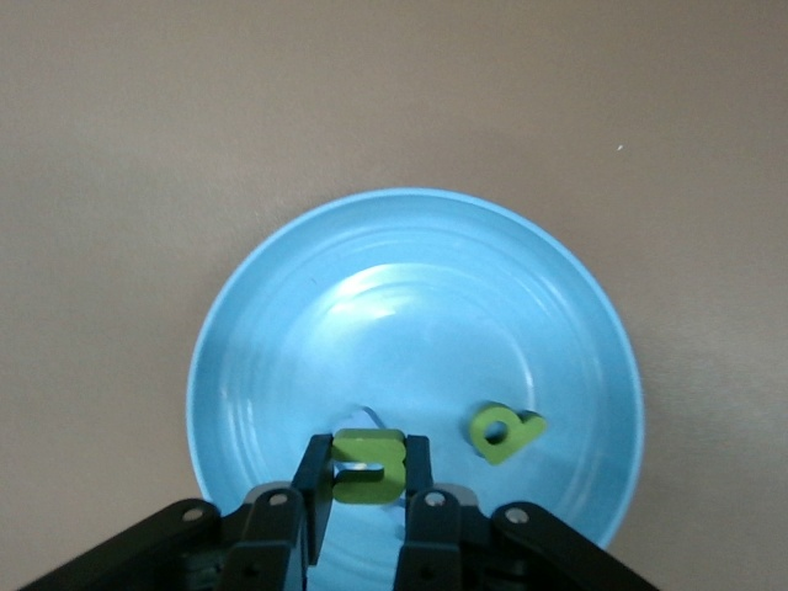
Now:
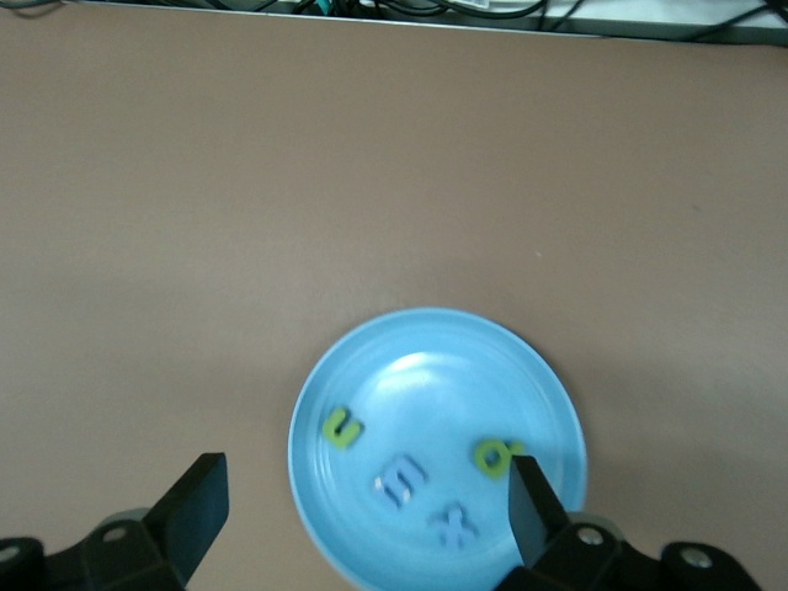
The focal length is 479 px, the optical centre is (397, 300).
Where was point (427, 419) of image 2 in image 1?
[408, 363]
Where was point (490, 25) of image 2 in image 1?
out of view
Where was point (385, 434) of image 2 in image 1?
[342, 378]
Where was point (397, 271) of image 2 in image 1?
[389, 136]
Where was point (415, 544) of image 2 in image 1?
[366, 541]
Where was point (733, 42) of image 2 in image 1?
out of view
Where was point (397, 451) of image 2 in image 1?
[355, 404]
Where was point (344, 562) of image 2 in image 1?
hidden
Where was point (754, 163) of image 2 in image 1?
out of view
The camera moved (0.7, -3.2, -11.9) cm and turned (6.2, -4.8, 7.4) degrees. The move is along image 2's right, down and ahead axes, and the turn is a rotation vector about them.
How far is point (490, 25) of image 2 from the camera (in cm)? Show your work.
In image 1: out of view, so can't triangulate
Depth ≈ 37.3 cm
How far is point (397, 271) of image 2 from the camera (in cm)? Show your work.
In image 1: (389, 136)
Lens distortion: small
Without the rotation = (389, 136) rotated by (-6.2, 4.8, -7.4) degrees = (412, 192)
Parallax in y = 192 - 271 = -79 px
Pixels from centre = 192 - 300 = -108 px
Depth = (focal length · move down - pixels from centre · move ahead) / parallax = (479 · (-3.2) - (-108) · (-11.9)) / (-79) = (-1532.8 - 1285.2) / (-79) = -2818 / (-79) = 35.7 cm
